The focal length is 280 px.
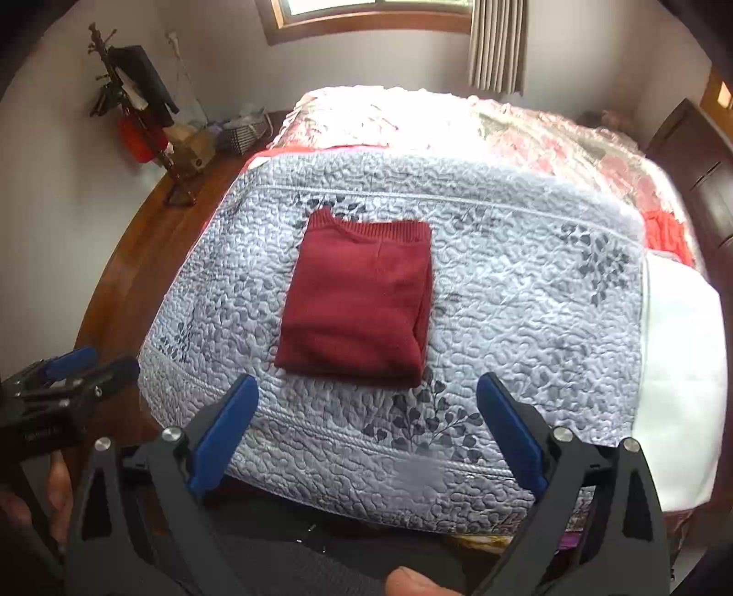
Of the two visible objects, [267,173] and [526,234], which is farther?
[267,173]

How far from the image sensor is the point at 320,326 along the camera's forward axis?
16.90 inches

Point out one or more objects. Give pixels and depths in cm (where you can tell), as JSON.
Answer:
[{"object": "coat stand", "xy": [133, 105]}, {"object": "dark red knitted sweater", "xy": [360, 298], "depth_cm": 44.9}, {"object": "grey quilted bedspread", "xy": [527, 298], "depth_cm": 44.7}, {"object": "white sheet", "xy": [678, 367]}]

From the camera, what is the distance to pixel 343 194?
601mm

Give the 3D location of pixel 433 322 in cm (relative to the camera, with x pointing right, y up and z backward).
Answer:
(10.6, -2.9, -45.8)

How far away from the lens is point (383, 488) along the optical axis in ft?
1.246

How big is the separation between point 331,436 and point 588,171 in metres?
1.300

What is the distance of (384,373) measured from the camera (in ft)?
1.305

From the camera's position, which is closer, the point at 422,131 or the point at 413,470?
the point at 413,470

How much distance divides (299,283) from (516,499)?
52.2 centimetres

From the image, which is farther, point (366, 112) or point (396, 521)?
point (366, 112)

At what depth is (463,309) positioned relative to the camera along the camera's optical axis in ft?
1.515

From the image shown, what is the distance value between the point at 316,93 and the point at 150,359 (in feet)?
4.924

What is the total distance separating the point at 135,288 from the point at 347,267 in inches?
74.67

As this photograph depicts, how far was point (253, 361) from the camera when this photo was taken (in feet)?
1.517

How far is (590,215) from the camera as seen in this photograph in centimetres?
44.3

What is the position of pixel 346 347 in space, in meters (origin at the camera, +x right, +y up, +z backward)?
(-0.034, -0.062, -0.412)

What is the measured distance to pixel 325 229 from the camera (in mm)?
544
